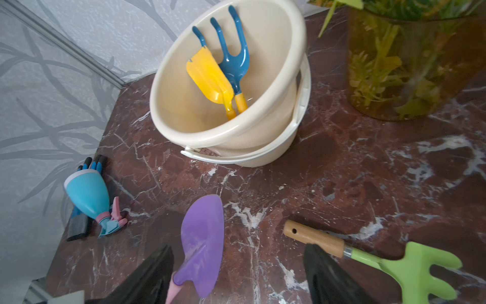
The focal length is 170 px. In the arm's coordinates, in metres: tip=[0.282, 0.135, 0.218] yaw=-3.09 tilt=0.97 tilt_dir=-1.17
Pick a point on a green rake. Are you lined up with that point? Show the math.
Green rake: pixel (367, 258)
Where the gripper would land, going straight down: (296, 241)
Offset right in the image ≈ 0.086 m
Offset up in the image ≈ -0.015 m
Image right, in the arm's axes = (cos(yaw), sin(yaw)) = (cos(-3.09), sin(-3.09)) = (-0.999, -0.052)
Image up, in the arm's axes = (-sin(yaw), cos(yaw)) = (0.052, -0.999)
Move = offset right × image right + offset up × image up = 0.086 × (-0.999, -0.052) + (-0.015) × (0.052, -0.999) = (-0.087, 0.011) m
New position = tip + move = (0.282, 0.135) + (-0.087, 0.011) = (0.195, 0.146) m
Length of the move = √((-0.087)² + 0.011²) = 0.088 m
Lined up (within 0.02 m)? 0.088 ≥ 0.02, so no
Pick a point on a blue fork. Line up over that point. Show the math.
Blue fork: pixel (233, 61)
Where the gripper would land, going straight down: (296, 241)
Offset right in the image ≈ -0.048 m
Offset up in the image ≈ 0.252 m
Image right, in the arm's axes = (cos(yaw), sin(yaw)) = (cos(-3.09), sin(-3.09)) = (-0.999, -0.052)
Image up, in the arm's axes = (-sin(yaw), cos(yaw)) = (0.052, -0.999)
Move = offset right × image right + offset up × image up = -0.048 × (-0.999, -0.052) + 0.252 × (0.052, -0.999) = (0.061, -0.249) m
New position = tip + move = (0.282, 0.135) + (0.061, -0.249) = (0.343, -0.114) m
Length of the move = √(0.061² + (-0.249)²) = 0.256 m
Lined up already (within 0.02 m)? 0.256 ≥ 0.02, so no
